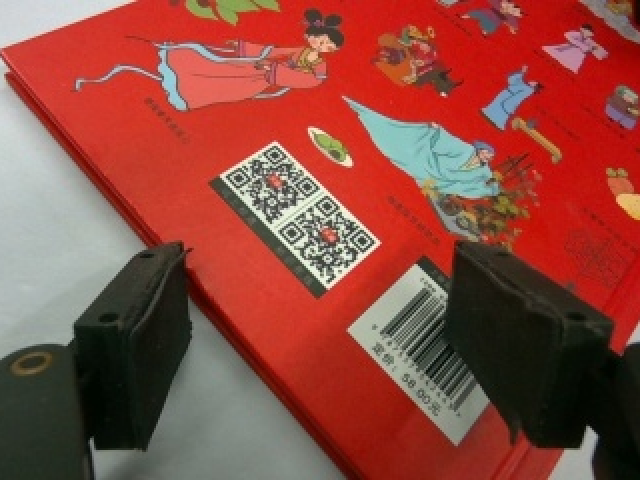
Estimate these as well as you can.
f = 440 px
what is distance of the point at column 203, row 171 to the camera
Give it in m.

0.103 metres

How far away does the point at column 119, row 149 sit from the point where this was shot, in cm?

10.0 centimetres

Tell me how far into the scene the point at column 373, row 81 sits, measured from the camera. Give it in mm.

145 millimetres

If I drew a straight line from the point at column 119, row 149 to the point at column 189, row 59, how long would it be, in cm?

4.0 centimetres

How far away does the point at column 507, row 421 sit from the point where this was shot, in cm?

7.9 centimetres

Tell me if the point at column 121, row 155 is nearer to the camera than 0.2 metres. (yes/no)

yes

